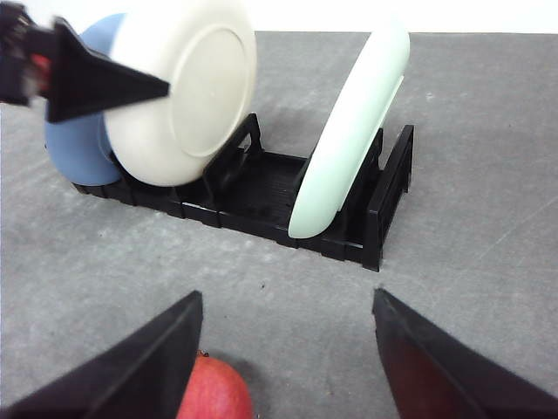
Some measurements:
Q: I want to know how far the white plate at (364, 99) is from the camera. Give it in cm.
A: 24.9
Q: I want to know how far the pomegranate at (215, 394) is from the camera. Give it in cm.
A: 24.2
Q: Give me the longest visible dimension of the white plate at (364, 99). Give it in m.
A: 0.166
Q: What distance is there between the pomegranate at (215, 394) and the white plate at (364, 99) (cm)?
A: 20.5
